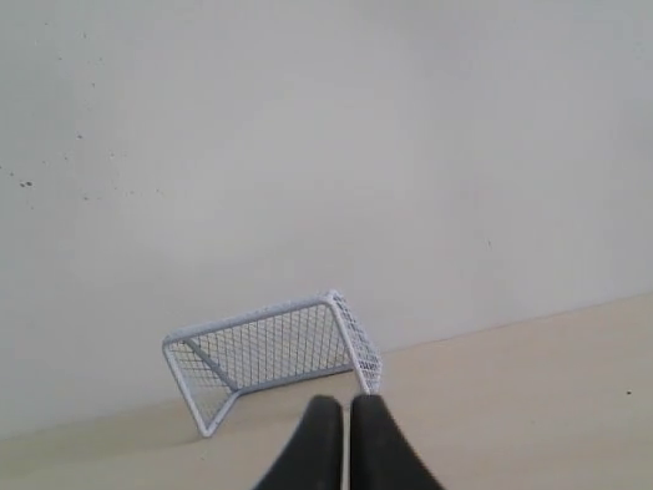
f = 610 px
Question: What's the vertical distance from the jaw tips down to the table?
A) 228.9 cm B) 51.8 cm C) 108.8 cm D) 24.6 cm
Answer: D

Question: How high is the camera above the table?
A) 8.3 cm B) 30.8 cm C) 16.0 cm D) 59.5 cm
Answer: B

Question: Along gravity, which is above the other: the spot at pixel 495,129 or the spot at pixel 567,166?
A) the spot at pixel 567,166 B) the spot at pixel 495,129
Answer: B

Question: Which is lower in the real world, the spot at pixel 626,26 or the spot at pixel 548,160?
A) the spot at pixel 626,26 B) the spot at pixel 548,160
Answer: B

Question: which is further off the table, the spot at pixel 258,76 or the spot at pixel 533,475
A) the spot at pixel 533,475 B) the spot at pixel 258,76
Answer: B

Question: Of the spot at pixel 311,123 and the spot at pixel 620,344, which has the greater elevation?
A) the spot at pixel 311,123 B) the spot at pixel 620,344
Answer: A

